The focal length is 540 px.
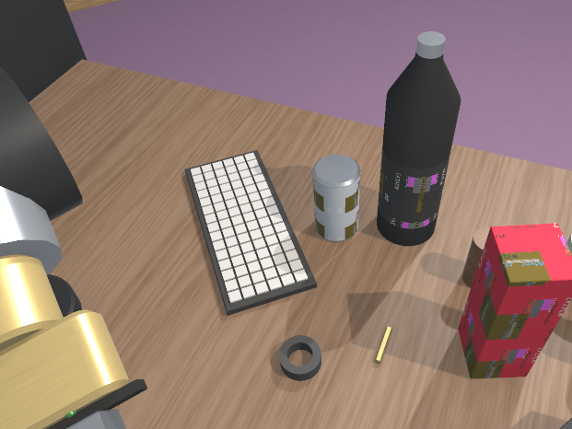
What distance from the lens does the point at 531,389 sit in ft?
2.08

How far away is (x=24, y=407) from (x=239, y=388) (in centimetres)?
41.3

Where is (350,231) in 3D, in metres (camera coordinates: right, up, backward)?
(0.095, -0.025, -0.794)

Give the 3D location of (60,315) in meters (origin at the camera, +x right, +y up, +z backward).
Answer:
(-0.127, -0.057, -0.306)

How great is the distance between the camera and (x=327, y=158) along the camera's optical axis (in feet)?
2.46

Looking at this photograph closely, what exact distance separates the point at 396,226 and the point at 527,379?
25.7cm

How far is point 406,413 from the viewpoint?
24.71 inches

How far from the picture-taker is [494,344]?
58.6 centimetres

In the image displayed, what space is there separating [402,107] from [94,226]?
0.52 metres

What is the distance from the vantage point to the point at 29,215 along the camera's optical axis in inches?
12.19

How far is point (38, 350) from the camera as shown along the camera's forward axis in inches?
11.18

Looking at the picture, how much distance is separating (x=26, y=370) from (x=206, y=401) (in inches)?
15.92

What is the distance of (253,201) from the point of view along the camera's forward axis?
85.4cm

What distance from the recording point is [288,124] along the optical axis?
100.1 centimetres

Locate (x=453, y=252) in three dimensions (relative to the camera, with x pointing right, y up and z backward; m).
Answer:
(0.243, -0.055, -0.778)

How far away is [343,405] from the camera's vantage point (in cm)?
64.0
